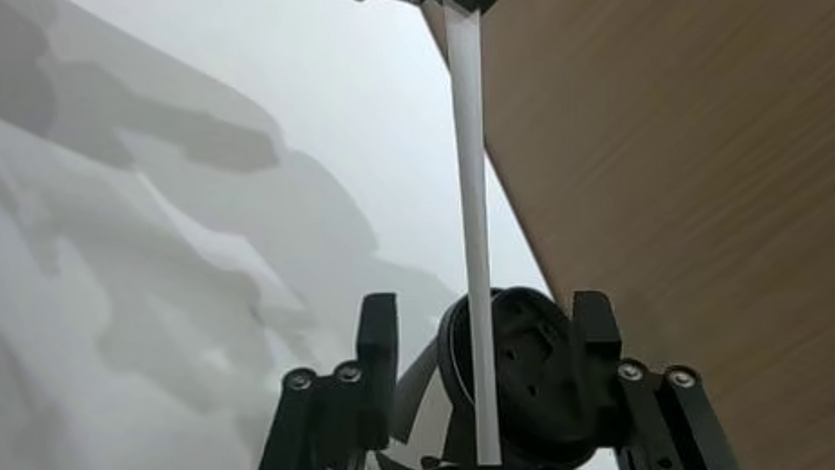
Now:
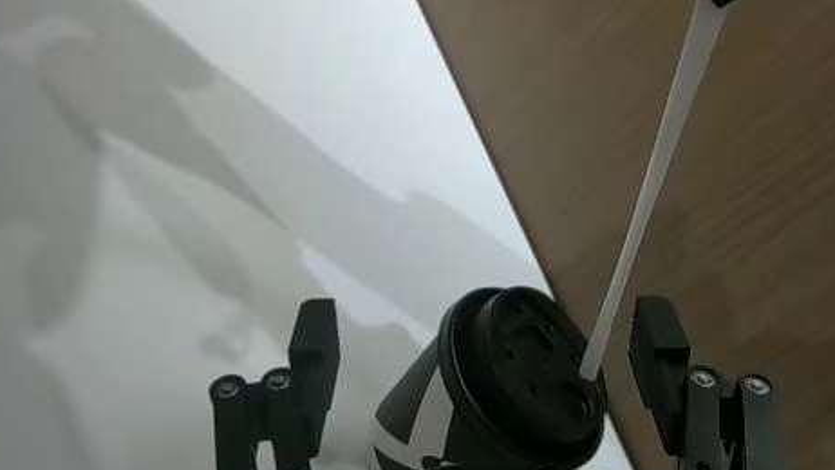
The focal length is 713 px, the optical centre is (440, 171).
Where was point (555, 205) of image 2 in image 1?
[555, 204]
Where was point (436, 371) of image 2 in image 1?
[435, 372]
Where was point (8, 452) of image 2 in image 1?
[7, 453]
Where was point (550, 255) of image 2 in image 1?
[550, 255]
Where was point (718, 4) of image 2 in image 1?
moved
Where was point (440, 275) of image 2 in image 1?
[440, 275]
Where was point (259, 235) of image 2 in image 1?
[259, 235]
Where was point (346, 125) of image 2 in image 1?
[345, 125]
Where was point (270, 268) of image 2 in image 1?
[269, 268]
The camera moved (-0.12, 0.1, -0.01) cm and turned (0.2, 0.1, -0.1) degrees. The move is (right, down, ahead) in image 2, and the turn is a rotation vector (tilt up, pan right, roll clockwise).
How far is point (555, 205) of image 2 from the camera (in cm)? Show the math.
Match in image 1: (555, 204)
Lens distortion: small
Corrected for the turn = (555, 204) rotated by (-0.2, -0.1, 0.1) degrees = (554, 207)
Shift in y = 207 - 205 = 2 px, too small to triangulate
Depth ≈ 55.5 cm
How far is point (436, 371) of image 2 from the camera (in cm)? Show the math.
Match in image 1: (435, 372)
Lens distortion: small
Corrected for the turn = (435, 372) rotated by (-0.2, -0.1, 0.1) degrees = (433, 375)
Shift in y = 375 - 371 = 4 px, too small to triangulate
Depth ≈ 30.7 cm
